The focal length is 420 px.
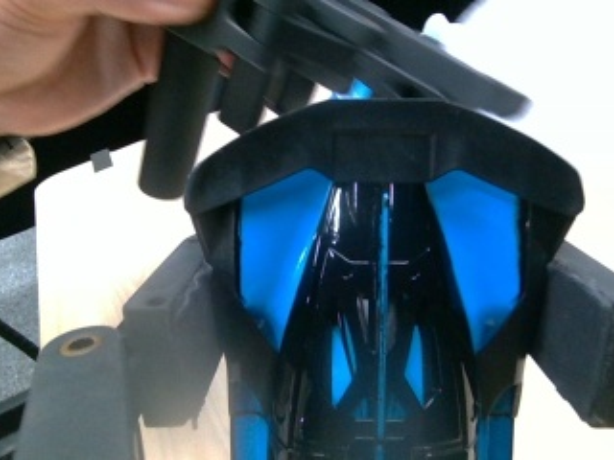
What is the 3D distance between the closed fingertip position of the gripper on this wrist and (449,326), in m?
0.040

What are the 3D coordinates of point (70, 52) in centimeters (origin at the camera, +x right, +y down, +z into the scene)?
(-8.3, -6.2, 15.0)

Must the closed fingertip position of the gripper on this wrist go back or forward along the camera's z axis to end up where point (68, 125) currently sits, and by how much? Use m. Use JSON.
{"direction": "forward", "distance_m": 0.063}

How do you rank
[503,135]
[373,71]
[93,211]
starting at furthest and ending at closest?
[93,211]
[373,71]
[503,135]

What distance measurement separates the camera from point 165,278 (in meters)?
0.075

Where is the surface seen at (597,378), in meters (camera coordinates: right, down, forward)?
(0.047, 0.024, 0.064)

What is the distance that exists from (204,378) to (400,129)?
5.5 centimetres

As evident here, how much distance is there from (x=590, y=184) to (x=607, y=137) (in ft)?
0.240

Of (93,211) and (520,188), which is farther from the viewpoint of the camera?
(93,211)

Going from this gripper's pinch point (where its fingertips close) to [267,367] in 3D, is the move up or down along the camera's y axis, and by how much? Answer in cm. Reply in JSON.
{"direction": "down", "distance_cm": 1.8}

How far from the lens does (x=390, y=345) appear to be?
7.5 centimetres

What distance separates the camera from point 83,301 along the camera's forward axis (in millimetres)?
314

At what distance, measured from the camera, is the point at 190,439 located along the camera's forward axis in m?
0.217

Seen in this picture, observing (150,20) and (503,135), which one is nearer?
(503,135)

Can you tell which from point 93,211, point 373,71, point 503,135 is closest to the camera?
point 503,135

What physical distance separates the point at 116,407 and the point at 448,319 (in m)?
0.054

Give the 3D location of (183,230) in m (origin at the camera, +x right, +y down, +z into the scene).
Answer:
(-0.102, 0.001, 0.353)

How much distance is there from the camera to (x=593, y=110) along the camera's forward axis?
0.370m

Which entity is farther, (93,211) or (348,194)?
(93,211)

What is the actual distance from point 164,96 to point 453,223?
5.15 inches

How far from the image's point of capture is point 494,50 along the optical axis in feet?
1.679

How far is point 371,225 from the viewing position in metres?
0.073

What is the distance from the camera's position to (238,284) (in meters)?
0.076

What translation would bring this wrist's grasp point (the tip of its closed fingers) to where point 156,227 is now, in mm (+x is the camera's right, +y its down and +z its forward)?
(-144, -9, 254)

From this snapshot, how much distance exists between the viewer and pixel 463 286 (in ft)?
0.241

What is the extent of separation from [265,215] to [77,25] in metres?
0.114
